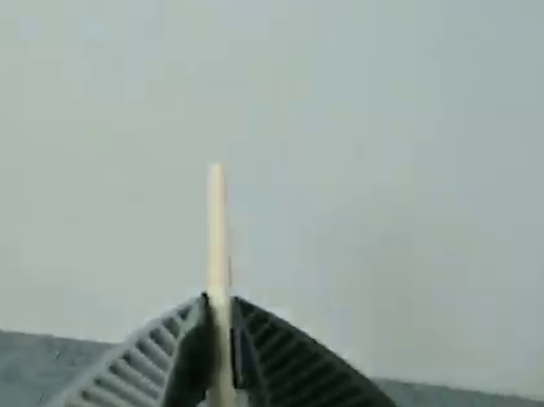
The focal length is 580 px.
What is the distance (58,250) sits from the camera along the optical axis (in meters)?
0.597

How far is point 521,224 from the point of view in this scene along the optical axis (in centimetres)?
53.3

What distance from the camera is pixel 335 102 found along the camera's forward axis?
48.8cm

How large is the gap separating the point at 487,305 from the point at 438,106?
222 mm

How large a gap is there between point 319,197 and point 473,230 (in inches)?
5.72

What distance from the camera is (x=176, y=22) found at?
46.6cm

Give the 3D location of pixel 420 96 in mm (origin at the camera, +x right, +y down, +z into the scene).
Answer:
(122, -88, 479)

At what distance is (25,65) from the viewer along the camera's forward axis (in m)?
0.496

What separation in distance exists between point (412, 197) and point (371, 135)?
0.073m

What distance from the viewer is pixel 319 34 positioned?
46.0cm

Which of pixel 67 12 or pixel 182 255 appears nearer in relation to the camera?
pixel 67 12

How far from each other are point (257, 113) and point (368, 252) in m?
0.176

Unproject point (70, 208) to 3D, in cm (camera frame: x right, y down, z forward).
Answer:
(-19.7, 0.5, 56.9)

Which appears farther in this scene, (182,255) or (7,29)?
(182,255)

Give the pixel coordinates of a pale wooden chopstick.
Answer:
[215, 230]

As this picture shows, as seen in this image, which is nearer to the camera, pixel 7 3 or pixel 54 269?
pixel 7 3

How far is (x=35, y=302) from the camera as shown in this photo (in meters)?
0.639

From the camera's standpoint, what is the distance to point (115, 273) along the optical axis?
606 millimetres
